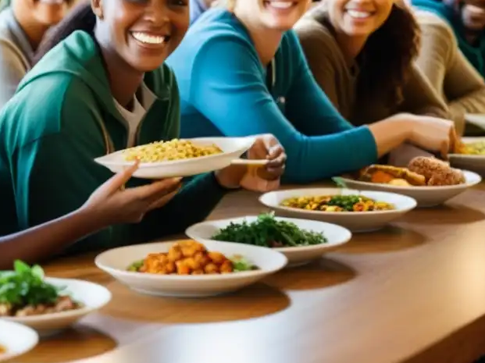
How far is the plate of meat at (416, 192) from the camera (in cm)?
280.5
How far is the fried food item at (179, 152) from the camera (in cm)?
219.9
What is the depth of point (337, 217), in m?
2.43
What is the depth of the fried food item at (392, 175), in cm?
286.9
